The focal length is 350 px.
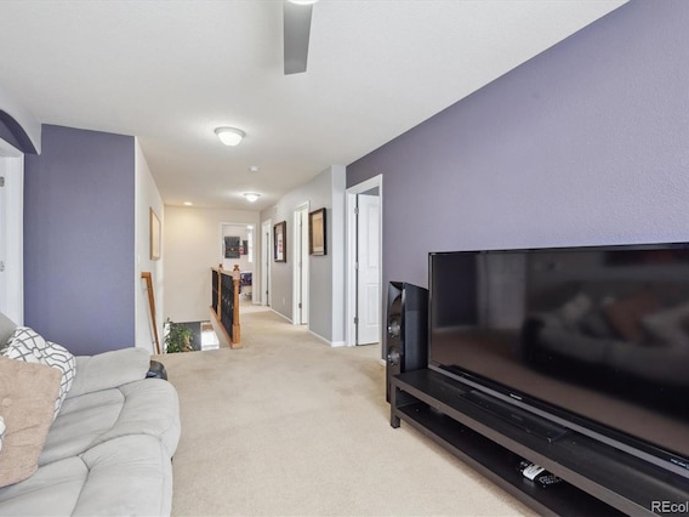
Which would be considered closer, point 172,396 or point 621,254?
point 621,254

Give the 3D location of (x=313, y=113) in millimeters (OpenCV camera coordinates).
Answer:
(-258, -1209, 2918)

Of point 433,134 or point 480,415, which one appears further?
point 433,134

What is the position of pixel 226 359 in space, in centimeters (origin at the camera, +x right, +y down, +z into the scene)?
(-134, 115, 396)

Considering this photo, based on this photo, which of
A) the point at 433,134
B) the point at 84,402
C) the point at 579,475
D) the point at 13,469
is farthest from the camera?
the point at 433,134

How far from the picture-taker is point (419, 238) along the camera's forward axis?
319 cm

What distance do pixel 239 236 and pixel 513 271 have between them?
27.2ft

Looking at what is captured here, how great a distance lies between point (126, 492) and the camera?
103 centimetres

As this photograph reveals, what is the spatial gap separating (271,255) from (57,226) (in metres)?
4.80

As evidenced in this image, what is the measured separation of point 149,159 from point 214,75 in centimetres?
246

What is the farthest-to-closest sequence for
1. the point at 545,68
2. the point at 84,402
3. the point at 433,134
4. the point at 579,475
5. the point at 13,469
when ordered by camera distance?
1. the point at 433,134
2. the point at 545,68
3. the point at 84,402
4. the point at 579,475
5. the point at 13,469

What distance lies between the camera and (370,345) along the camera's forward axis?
15.3ft

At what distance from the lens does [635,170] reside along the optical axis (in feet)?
5.39

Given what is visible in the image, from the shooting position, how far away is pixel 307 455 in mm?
2036

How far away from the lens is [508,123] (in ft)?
7.50

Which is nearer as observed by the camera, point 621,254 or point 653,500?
point 653,500

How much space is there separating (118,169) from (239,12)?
7.94ft

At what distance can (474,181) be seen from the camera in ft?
8.38

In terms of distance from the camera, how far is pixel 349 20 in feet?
5.81

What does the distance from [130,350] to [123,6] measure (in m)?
1.90

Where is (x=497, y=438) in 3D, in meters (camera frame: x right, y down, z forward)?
(0.73, 0.86, 1.67)

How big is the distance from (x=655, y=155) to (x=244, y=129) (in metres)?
2.96

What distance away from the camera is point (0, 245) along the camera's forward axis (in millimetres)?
2935
